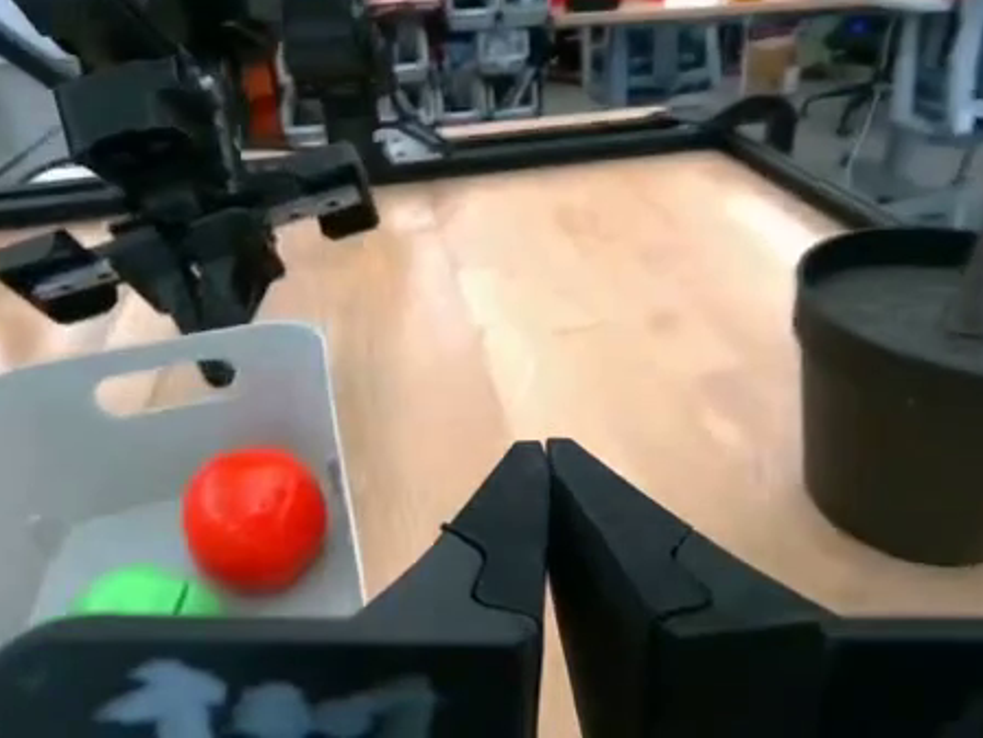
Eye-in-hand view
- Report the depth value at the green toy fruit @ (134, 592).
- 0.215 meters
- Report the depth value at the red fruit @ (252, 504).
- 0.251 meters
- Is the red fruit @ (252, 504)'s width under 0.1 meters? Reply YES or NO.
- YES
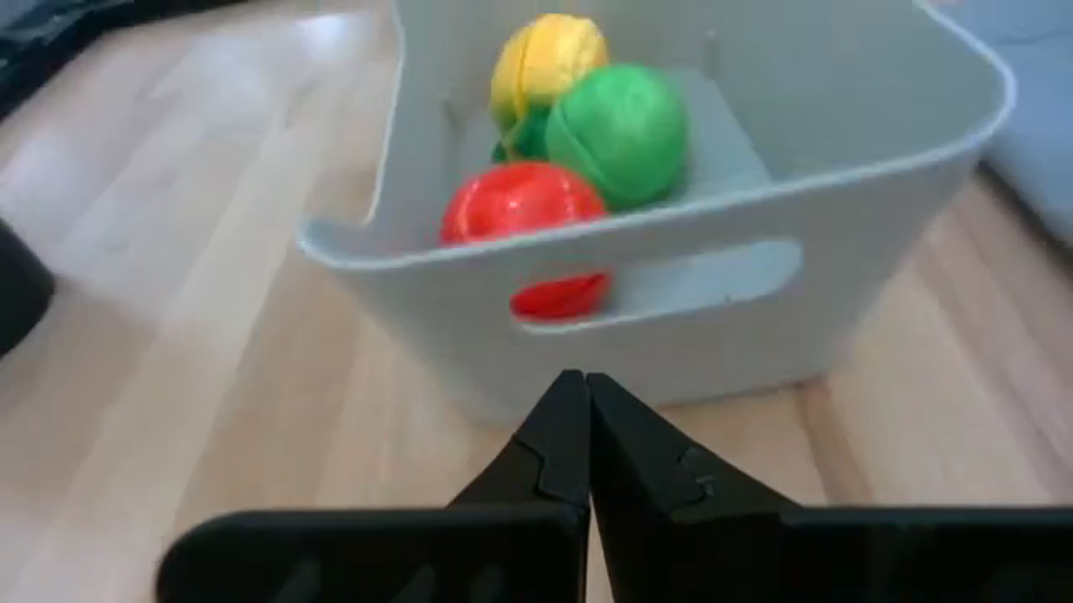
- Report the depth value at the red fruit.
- 0.161 meters
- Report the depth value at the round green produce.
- 0.173 meters
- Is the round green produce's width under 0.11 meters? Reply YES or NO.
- YES
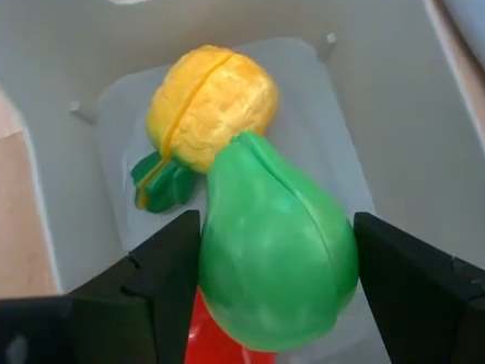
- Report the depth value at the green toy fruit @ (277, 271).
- 0.089 meters
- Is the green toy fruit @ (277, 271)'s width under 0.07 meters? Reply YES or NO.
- YES
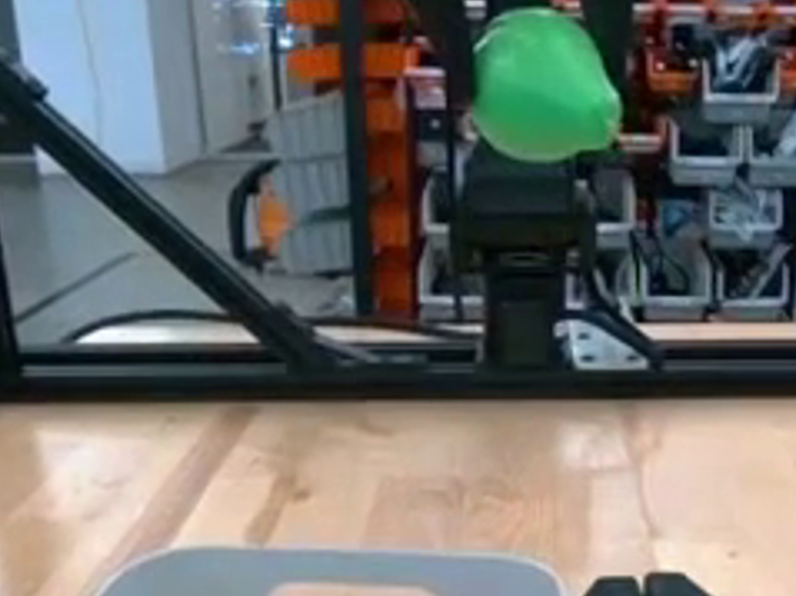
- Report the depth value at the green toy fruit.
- 0.344 meters
